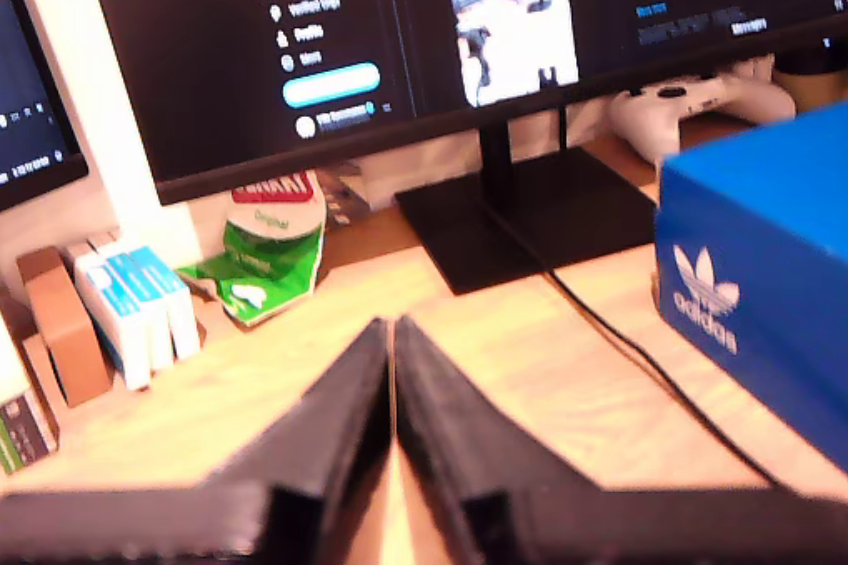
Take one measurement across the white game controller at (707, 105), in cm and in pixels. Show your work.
True span ~ 14.8 cm
Edges: (622, 136), (770, 83)
Span in pixels = sqrt((770 - 622)**2 + (136 - 83)**2) = 157 px
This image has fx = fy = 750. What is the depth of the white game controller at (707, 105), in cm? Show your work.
Depth = focal length * true span / span in pixels = 750 * 14.8 / 157 = 70.7 cm
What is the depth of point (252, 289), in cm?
57.3
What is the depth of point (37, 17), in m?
0.521
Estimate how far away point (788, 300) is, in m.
0.358
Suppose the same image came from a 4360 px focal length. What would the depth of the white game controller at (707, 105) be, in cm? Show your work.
Depth = focal length * true span / span in pixels = 4360 * 14.8 / 157 = 411.0 cm
